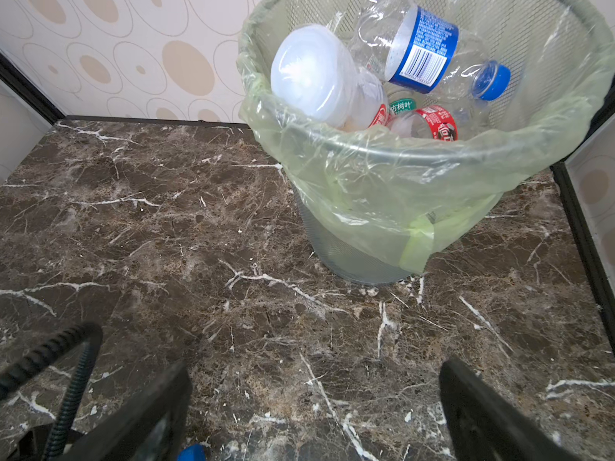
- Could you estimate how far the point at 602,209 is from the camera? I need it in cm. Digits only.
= 42.3
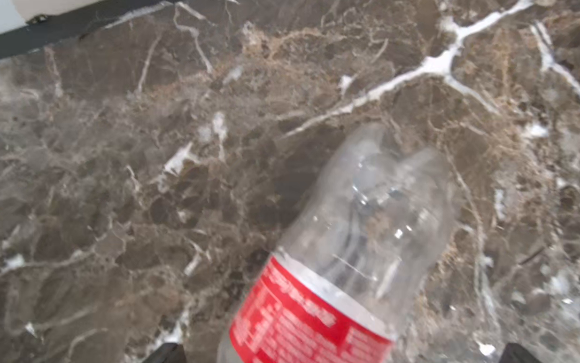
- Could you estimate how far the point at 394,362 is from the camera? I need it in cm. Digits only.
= 15.2
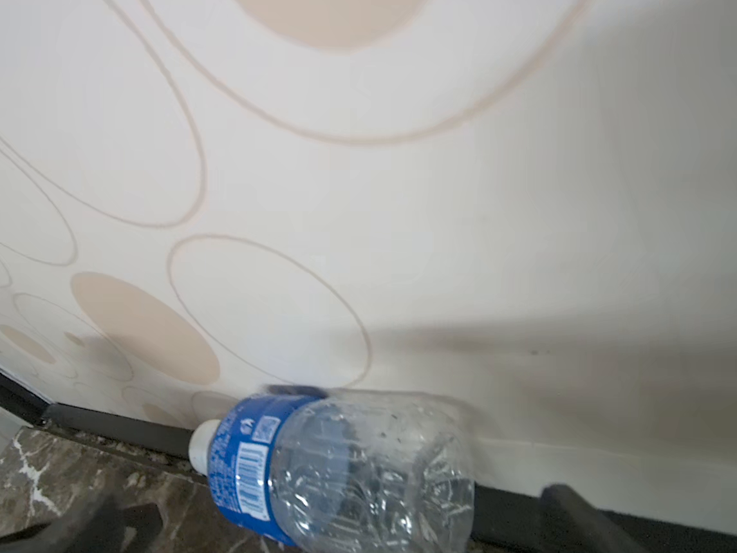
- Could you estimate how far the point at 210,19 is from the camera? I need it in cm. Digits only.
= 9.7
